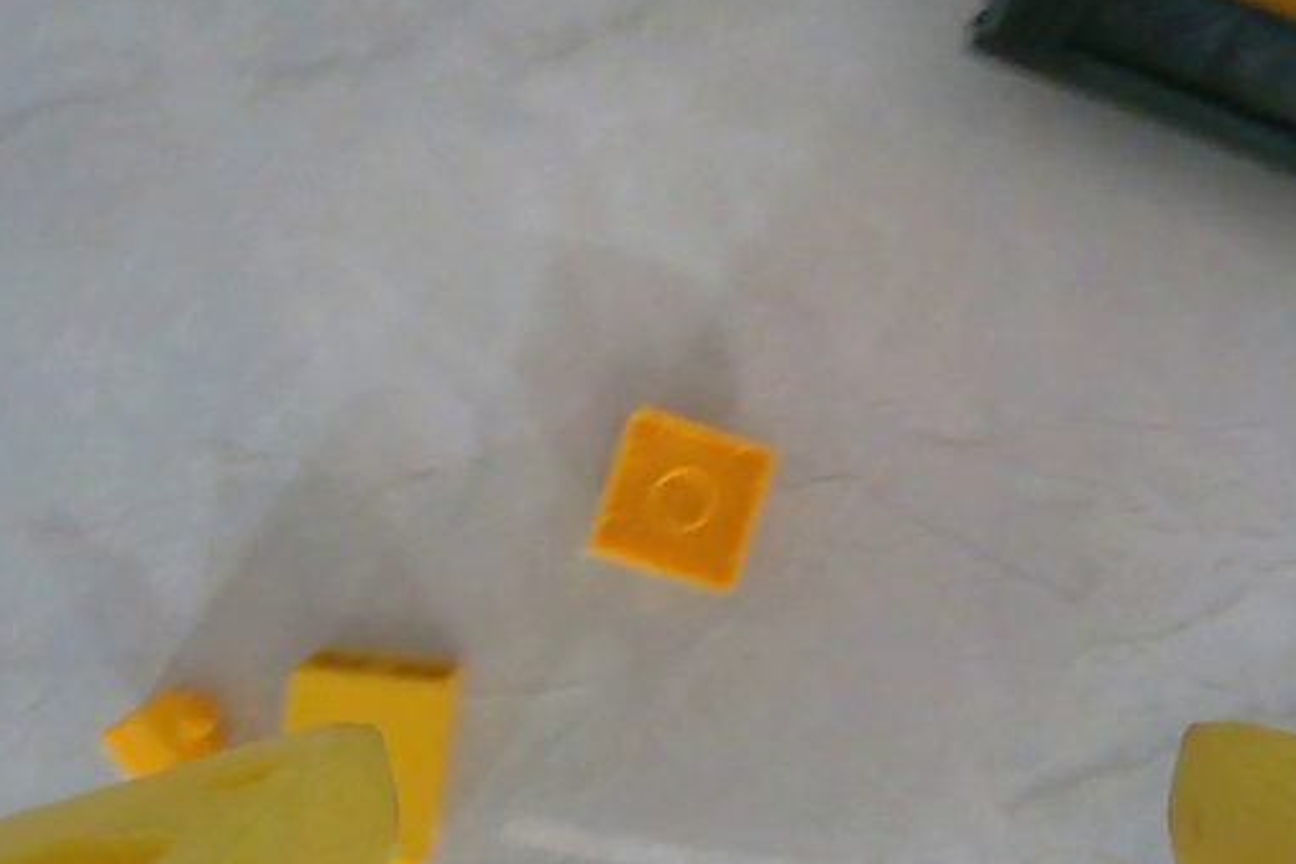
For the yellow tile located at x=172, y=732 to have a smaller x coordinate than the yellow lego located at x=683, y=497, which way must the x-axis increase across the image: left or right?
right

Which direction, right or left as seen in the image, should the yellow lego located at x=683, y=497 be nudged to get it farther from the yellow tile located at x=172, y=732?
right

